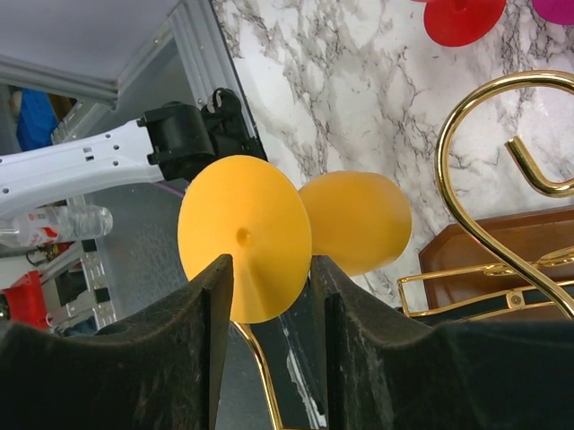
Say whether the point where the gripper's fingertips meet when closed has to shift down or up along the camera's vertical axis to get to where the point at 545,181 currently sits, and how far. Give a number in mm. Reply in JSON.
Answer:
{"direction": "up", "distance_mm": 29}

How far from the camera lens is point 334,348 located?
8.7 centimetres

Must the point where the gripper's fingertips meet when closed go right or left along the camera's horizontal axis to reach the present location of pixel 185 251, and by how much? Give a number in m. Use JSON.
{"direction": "left", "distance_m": 0.043}

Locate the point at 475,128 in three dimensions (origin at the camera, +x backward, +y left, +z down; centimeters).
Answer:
(-34.8, -18.6, -8.8)

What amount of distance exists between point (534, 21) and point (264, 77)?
1.026 feet

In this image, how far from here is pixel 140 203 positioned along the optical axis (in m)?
0.677

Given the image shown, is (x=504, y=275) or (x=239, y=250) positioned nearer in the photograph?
(x=239, y=250)

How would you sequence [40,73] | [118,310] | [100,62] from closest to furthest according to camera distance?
[40,73] < [100,62] < [118,310]

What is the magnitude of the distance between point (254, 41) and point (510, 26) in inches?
12.52

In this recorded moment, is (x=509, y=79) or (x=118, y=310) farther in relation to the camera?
(x=118, y=310)

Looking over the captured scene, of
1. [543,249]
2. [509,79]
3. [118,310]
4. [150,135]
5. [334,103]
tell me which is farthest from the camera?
[118,310]

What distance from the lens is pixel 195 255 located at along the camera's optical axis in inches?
6.63

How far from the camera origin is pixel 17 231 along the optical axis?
59.3 cm

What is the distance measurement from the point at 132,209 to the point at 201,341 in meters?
0.672

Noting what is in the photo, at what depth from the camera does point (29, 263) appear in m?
2.013

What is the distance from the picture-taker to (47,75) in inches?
23.95

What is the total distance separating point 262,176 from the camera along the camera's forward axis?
0.149 meters

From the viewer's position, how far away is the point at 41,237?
0.627m

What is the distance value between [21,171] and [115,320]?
1.602 feet

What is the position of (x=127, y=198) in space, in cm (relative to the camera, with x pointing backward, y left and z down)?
(-70.3, 32.2, -3.6)

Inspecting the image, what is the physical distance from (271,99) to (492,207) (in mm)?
307

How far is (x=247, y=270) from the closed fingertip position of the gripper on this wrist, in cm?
1.4

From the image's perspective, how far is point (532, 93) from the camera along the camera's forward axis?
12.59 inches

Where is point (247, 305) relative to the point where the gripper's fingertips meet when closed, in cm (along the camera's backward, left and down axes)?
(-0.8, 1.2, 2.2)

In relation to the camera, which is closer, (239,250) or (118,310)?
(239,250)

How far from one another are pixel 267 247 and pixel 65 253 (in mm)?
857

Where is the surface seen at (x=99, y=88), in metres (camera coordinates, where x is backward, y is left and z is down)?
(-0.680, 0.369, -0.250)
